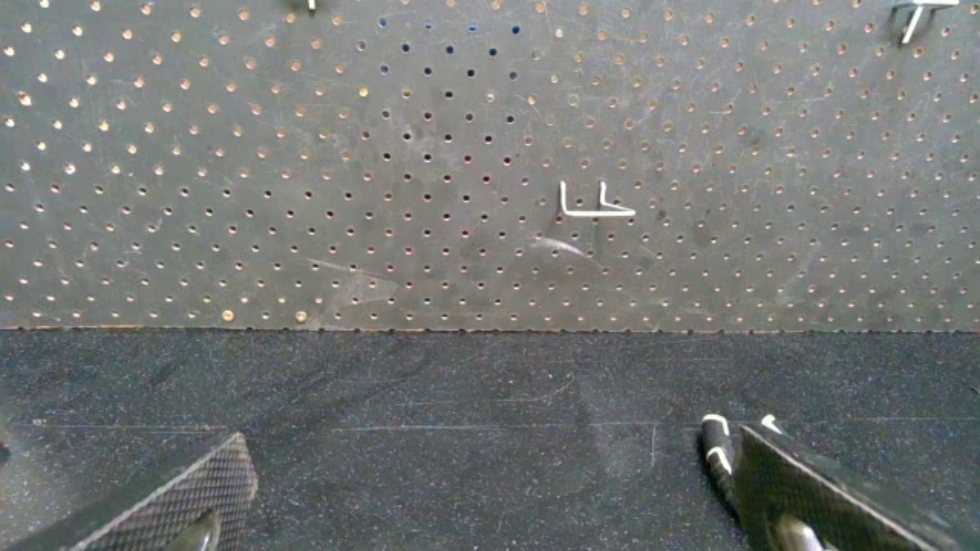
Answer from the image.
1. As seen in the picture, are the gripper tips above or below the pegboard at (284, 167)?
Below
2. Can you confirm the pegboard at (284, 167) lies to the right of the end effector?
Nope
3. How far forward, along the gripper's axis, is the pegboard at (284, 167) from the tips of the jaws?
Approximately 235 mm
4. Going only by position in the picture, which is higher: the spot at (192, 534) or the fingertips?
The fingertips
